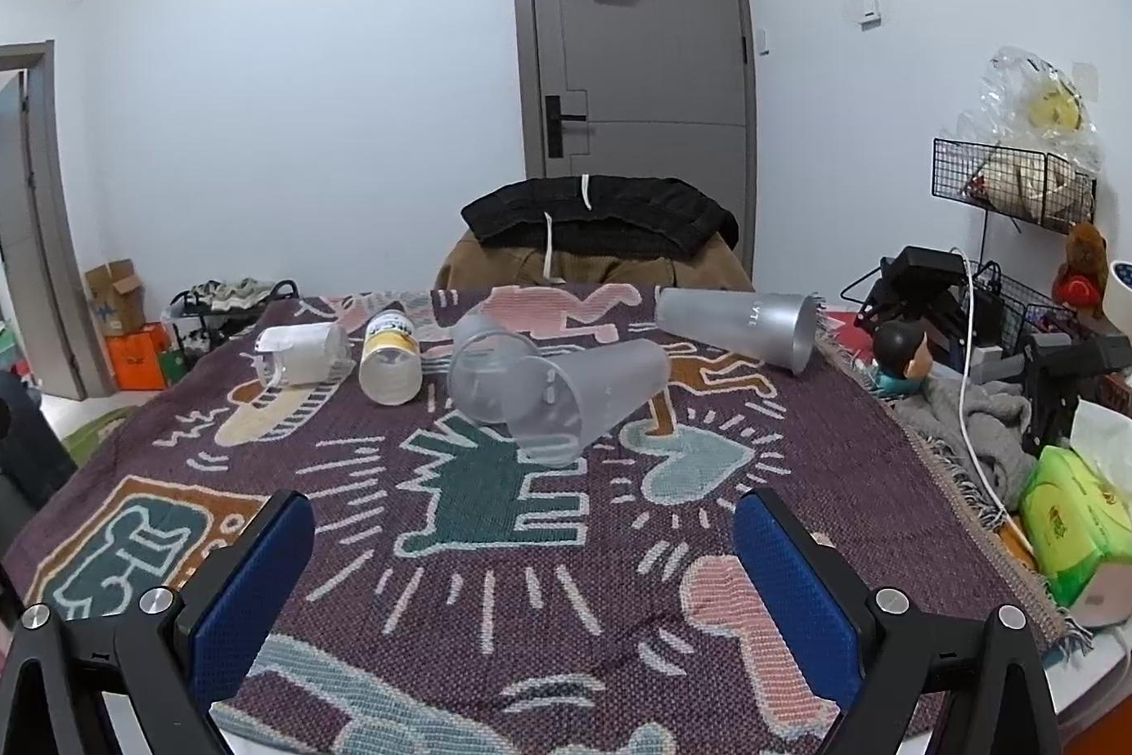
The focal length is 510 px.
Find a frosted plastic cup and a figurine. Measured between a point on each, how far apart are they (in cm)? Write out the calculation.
Frosted plastic cup: pixel (566, 400), depth ≈ 36.7 cm
Figurine: pixel (903, 359), depth ≈ 38.7 cm
Gap across the image ≈ 33.7 cm
Depth gap = 38.7 - 36.7 = 2.0 cm
Distance = √(gap across the image² + depth gap²) = √(33.7² + 2.0²) = 33.8 cm
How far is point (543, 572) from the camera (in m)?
0.291
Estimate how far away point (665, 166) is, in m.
1.773
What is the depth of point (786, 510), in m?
0.094
